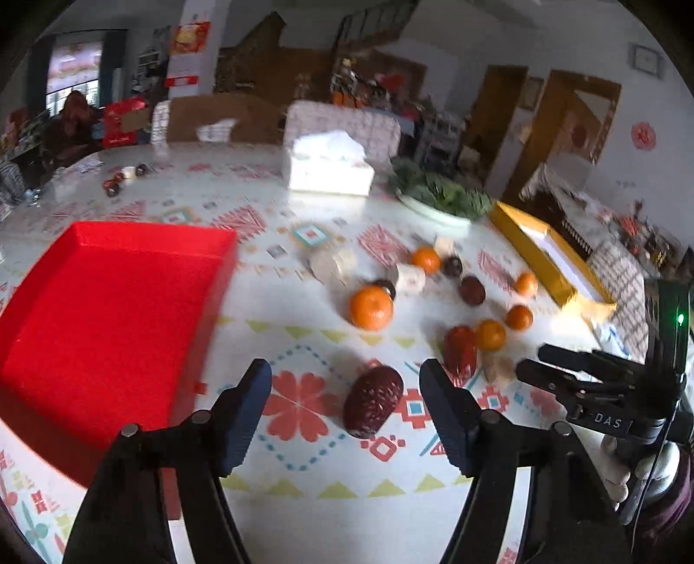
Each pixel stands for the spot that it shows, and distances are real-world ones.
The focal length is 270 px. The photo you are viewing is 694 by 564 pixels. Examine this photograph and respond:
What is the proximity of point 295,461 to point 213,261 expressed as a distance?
0.195m

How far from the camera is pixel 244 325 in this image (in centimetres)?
20.1

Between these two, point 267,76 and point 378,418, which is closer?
point 378,418

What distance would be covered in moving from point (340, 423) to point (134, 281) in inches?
8.77

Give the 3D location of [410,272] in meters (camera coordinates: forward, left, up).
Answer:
(0.255, -0.063, 0.019)

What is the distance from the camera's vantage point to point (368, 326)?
21.0 centimetres

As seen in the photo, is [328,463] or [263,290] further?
[263,290]

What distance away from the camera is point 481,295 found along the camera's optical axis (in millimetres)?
271

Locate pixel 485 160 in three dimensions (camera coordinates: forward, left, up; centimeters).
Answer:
(285.8, -183.9, 173.8)

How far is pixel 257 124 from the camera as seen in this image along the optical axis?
0.738 m

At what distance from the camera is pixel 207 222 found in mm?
294

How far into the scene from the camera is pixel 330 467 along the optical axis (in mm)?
138

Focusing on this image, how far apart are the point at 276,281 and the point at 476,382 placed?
20.6 cm

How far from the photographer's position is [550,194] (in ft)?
4.326

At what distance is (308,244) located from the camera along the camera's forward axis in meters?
0.301

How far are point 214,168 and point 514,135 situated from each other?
10.420ft

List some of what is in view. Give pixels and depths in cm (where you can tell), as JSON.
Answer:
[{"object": "yellow box", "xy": [549, 256]}, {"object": "red tray", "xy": [109, 313]}, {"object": "tissue box", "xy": [328, 172], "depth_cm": 38.9}, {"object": "wrinkled dark red date", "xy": [373, 401], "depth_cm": 15.1}]

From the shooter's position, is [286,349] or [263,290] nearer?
[286,349]
